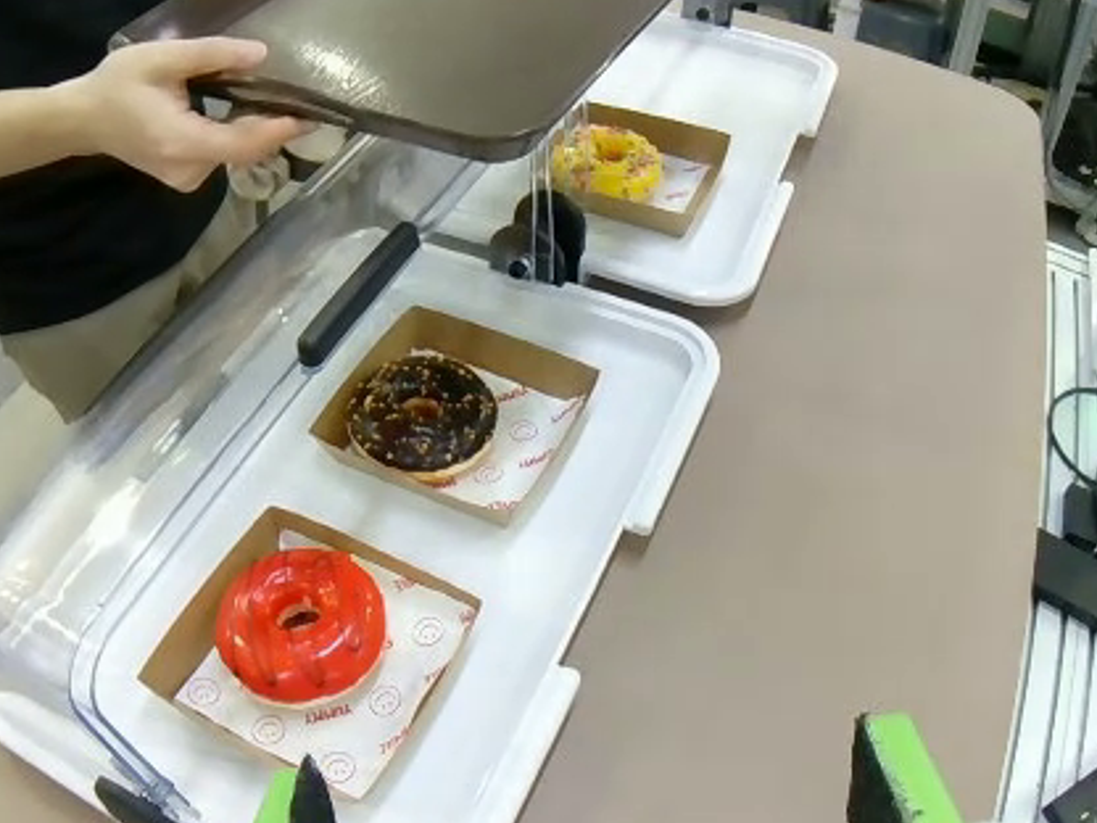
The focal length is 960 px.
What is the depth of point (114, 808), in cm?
40.6
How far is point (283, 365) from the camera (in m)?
0.393
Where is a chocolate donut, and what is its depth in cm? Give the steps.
Location: (420, 415)
Edge pixels: (360, 386), (485, 442)
Apparent size = sqrt((485 - 360)^2 + (442 - 386)^2) = 137 px
Real size: about 8.9 cm
Distance from the camera = focal length * real size / apparent size = 960 * 8.9 / 137 = 62.4 cm
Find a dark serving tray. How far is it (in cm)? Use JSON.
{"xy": [444, 17], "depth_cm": 54.7}
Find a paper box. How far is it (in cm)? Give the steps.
Location: (544, 389)
Edge pixels: (355, 372), (564, 453)
Apparent size = sqrt((564 - 355)^2 + (453 - 372)^2) = 224 px
Real size: about 14.4 cm
Distance from the camera = focal length * real size / apparent size = 960 * 14.4 / 224 = 61.7 cm
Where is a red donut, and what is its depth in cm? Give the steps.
Location: (299, 637)
Edge pixels: (217, 627), (383, 627)
Apparent size = 383 - 217 = 166 px
Real size: about 8.9 cm
Distance from the camera = focal length * real size / apparent size = 960 * 8.9 / 166 = 51.5 cm
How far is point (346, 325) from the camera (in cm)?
40.4
